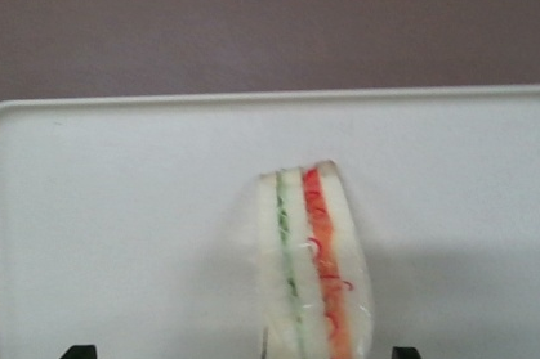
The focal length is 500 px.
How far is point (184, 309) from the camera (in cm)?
30.9
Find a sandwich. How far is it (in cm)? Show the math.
Position in the image: (308, 310)
Endpoints: (261, 303), (371, 297)
Apparent size = √((371 − 261)² + (303 − 297)²) = 110 px
True size ≈ 5.7 cm
Depth = focal length × true size / apparent size = 500 × 5.7 / 110 = 25.9 cm
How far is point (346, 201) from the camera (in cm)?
28.9
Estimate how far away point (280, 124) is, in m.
0.30
